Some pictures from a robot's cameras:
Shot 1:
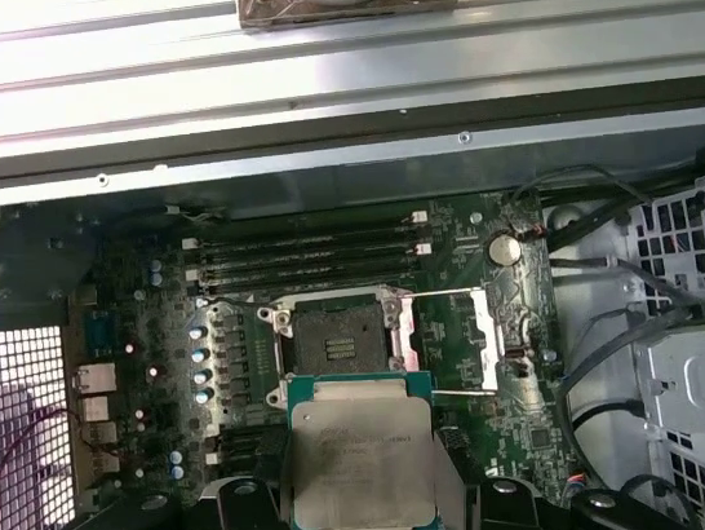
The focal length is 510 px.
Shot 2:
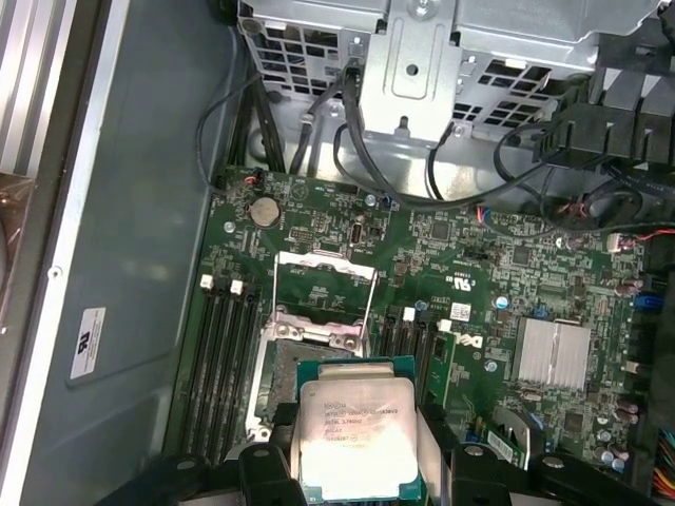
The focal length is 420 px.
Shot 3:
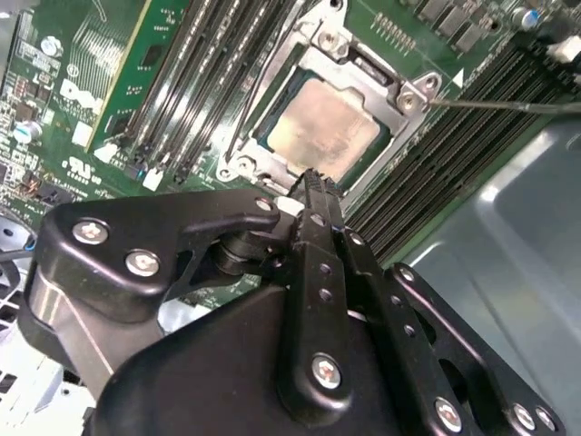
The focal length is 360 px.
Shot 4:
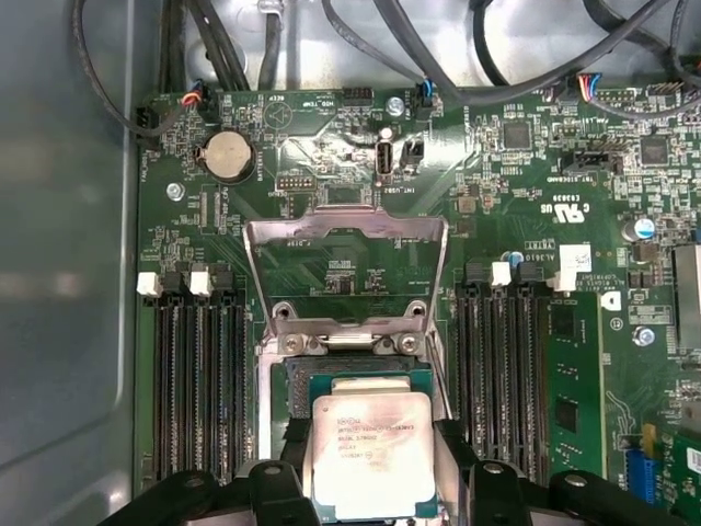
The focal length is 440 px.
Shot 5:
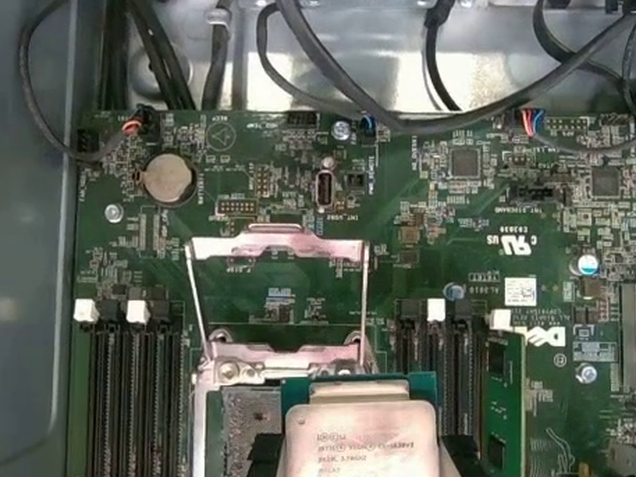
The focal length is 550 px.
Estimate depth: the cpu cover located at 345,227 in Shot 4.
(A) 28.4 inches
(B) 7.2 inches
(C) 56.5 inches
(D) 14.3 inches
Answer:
B
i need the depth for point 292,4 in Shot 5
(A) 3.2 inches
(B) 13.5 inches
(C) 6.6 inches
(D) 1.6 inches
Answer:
C
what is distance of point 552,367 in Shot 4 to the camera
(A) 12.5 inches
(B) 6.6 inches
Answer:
B
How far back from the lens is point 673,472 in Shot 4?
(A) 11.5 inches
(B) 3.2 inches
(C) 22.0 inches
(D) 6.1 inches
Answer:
D
